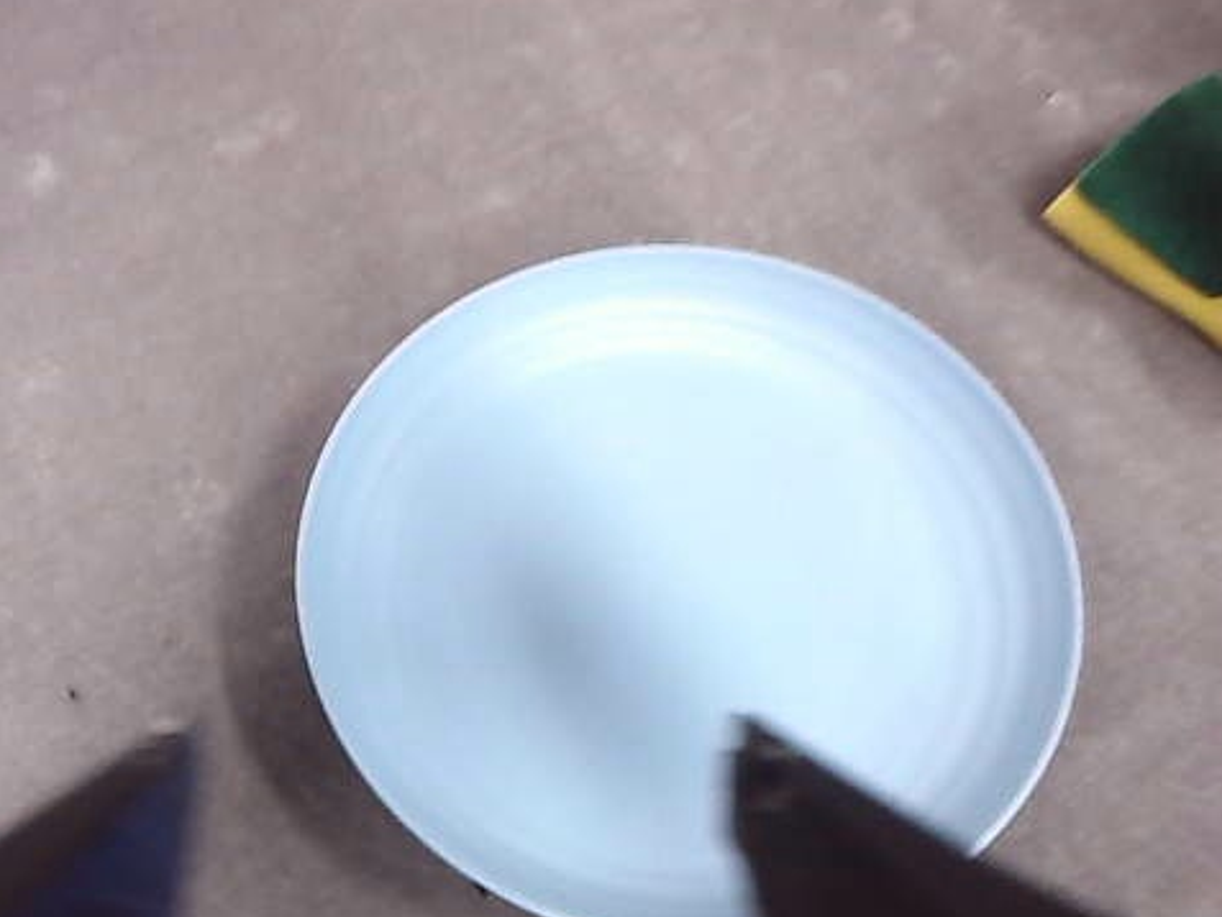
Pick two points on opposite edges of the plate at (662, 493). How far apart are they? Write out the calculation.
Physical size: about 20.1 cm
Opposite edges: (338, 737), (1029, 438)
Size in pixels = sqrt((1029 - 338)^2 + (737 - 438)^2) = 753 px
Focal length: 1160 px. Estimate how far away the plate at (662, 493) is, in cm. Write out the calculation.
Distance from the camera = focal length * physical size / size in pixels = 1160 * 20.1 / 753 = 31.0 cm
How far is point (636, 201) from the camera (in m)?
0.391
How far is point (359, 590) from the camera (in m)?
0.322
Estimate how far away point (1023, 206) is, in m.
0.380
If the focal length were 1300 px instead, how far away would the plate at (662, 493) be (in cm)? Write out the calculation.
Distance from the camera = focal length * physical size / size in pixels = 1300 * 20.1 / 753 = 34.7 cm
